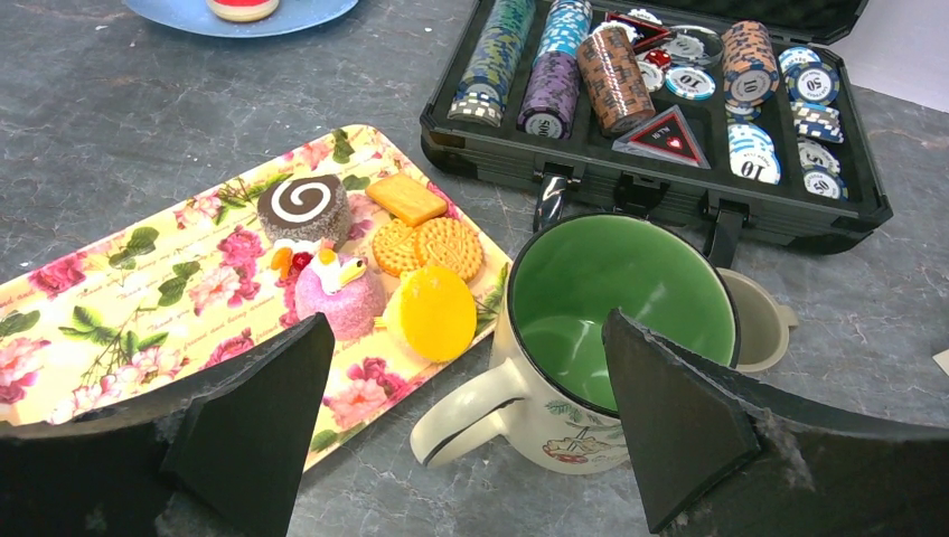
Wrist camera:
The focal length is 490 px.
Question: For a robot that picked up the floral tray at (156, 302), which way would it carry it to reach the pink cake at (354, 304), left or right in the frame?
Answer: Right.

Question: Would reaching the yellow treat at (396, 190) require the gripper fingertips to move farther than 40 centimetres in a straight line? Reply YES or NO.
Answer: NO.

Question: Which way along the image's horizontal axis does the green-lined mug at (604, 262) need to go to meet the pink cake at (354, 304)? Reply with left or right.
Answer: Left.

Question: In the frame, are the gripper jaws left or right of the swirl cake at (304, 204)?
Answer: Right.

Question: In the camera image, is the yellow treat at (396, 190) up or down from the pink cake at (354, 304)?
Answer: Up.

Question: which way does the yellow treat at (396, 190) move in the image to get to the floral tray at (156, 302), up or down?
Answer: Down.

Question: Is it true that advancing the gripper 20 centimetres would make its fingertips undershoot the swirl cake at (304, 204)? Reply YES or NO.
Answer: NO.

